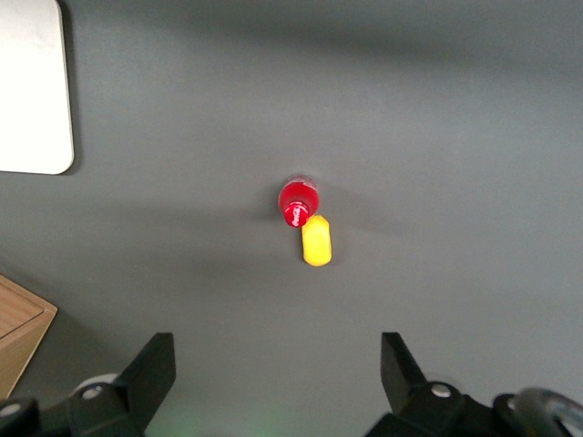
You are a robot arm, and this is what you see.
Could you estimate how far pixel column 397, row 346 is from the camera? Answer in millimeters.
123 mm.
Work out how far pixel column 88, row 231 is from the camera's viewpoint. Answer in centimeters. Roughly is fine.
58 cm.
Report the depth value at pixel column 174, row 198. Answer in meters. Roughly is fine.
0.56 m.
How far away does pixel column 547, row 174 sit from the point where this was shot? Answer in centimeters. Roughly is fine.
54 cm.
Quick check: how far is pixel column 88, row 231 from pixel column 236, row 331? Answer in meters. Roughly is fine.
0.30 m.
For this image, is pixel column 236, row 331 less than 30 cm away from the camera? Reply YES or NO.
NO.
